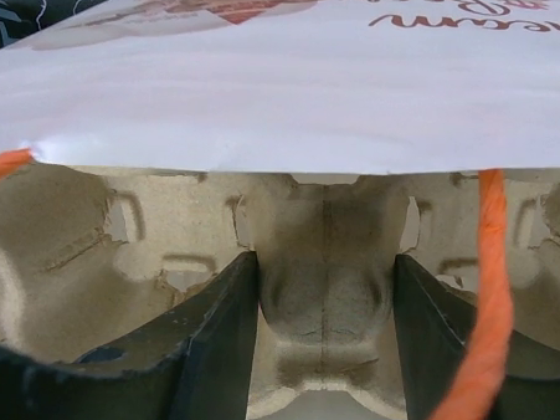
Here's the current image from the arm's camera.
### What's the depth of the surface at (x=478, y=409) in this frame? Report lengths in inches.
2.4 in.

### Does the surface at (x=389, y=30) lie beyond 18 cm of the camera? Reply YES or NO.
NO

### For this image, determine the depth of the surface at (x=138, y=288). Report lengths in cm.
I'd say 17.4 cm.

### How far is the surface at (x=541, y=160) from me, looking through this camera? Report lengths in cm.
It's about 7.6 cm away.

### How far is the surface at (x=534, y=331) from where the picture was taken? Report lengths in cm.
15.0 cm from the camera.

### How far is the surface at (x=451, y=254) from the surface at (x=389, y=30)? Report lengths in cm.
My estimate is 7.4 cm.

